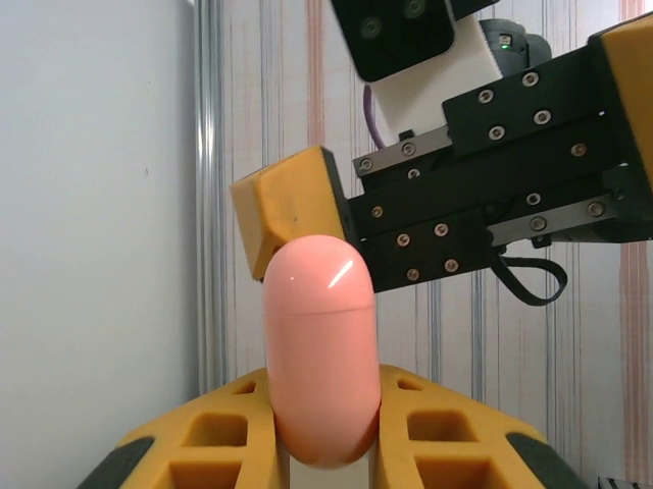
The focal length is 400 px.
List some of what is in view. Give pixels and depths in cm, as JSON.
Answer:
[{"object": "case", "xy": [318, 347], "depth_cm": 6.9}]

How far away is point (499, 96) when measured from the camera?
0.488 ft

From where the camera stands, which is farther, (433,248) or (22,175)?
(22,175)

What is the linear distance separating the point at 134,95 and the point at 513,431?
0.85 m

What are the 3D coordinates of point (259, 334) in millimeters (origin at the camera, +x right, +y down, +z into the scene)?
(-133, 197, 843)

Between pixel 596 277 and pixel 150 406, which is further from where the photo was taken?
pixel 150 406

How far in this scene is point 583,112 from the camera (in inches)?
5.48

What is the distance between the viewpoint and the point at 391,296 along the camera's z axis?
0.74 metres

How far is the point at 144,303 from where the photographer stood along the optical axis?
78.9cm

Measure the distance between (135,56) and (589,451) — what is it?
41.48 inches

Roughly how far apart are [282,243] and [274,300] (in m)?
0.04

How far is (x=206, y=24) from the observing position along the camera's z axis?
869mm

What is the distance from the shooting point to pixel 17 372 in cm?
57.0

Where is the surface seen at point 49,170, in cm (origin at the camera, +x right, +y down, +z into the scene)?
(-42.1, -11.0, 60.7)

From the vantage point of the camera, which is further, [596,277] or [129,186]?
[129,186]

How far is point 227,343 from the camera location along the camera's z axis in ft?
2.86

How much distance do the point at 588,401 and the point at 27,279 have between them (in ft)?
2.90

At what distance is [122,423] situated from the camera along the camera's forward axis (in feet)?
2.44
